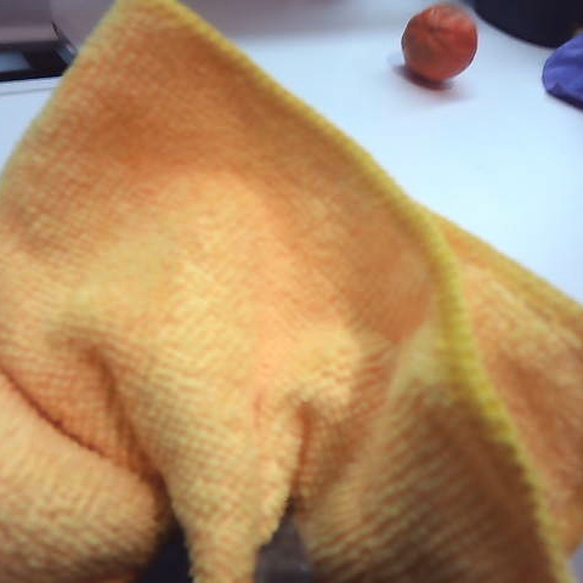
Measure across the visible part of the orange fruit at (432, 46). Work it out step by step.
Real size ~ 7.8 cm
Edges: (401, 46), (476, 46)
Size in the image = 476 - 401 = 75 px
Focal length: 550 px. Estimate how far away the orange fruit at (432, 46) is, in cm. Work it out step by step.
Depth = focal length * real size / size in the image = 550 * 7.8 / 75 = 57.2 cm
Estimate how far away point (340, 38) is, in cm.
64.1
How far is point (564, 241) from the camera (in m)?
0.468
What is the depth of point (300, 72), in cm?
55.9
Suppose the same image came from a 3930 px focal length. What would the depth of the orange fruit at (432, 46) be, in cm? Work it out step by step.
Depth = focal length * real size / size in the image = 3930 * 7.8 / 75 = 408.7 cm
